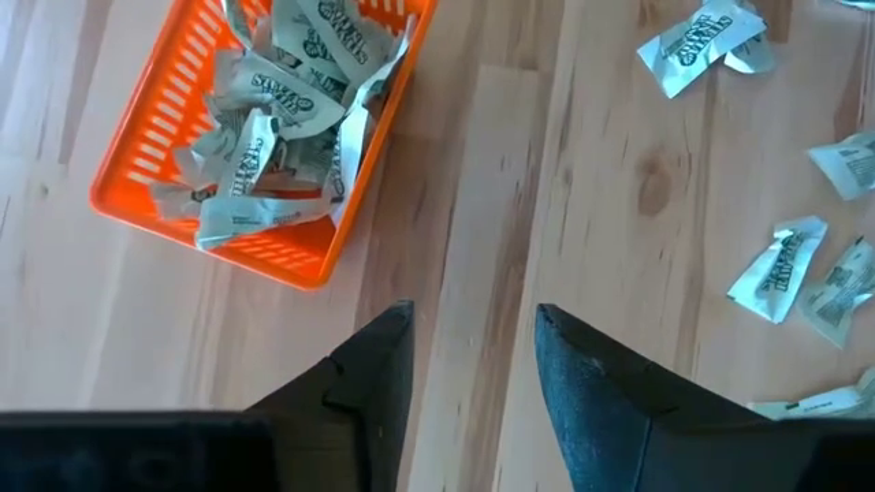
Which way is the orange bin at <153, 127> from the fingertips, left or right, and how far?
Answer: Around 14.6 cm to the left.
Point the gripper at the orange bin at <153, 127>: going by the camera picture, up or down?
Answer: Go up to aim at the orange bin at <153, 127>.
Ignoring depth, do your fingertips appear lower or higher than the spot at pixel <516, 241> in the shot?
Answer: The fingertips are lower in the shot.
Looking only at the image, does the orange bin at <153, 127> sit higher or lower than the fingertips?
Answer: In the image, the orange bin at <153, 127> appears higher than the fingertips.
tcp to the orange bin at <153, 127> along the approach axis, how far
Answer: That'd be 11.8 cm.
